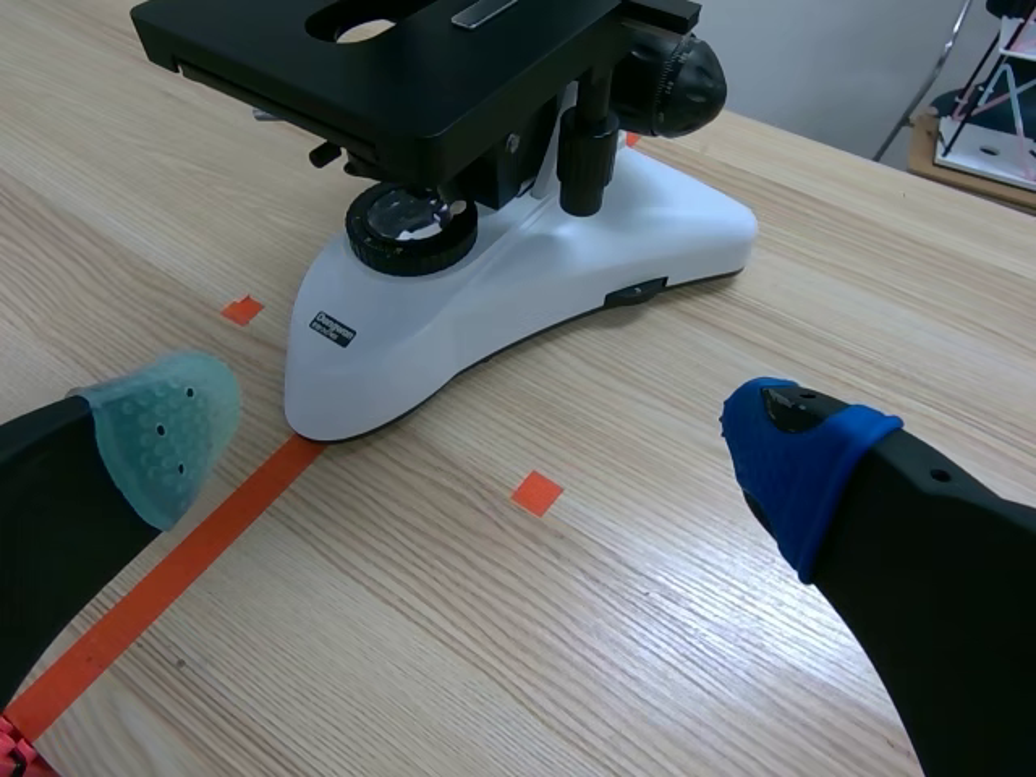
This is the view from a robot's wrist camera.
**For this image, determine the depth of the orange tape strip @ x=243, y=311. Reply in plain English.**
It's roughly 37.8 centimetres from the lens.

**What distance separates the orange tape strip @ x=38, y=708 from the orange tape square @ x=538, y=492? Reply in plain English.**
About 22.4 centimetres.

